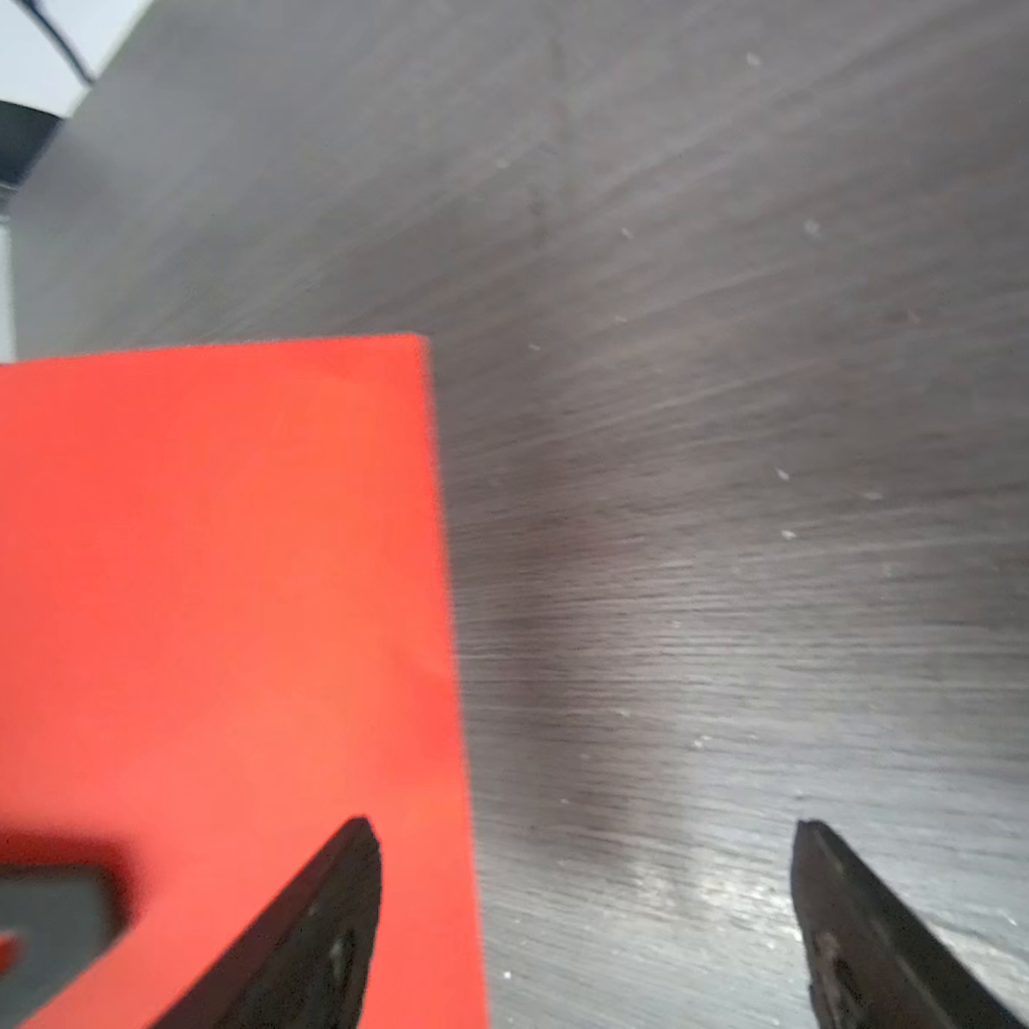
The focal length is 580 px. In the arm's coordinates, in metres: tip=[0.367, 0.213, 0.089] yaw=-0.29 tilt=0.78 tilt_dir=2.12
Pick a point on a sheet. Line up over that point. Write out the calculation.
Sheet: at (199, 580)
Where the gripper would land: (746, 726)
Gap right in the image ≈ -0.094 m
Gap up in the image ≈ 0.039 m
Image right, in the arm's axes = (cos(yaw), sin(yaw)) = (cos(-0.29), sin(-0.29)) = (0.958, -0.286)
Image up, in the arm's axes = (-sin(yaw), cos(yaw)) = (0.286, 0.958)
Move = gap right · image right + gap up · image up = -0.094 · (0.958, -0.286) + 0.039 · (0.286, 0.958) = (-0.079, 0.064) m
Target = tip + move = (0.367, 0.213) + (-0.079, 0.064) = (0.288, 0.277) m
Distance to move = √((-0.079)² + 0.064²) = 0.102 m
Lined up to begin with (within 0.02 m)? 0.102 ≥ 0.02, so no
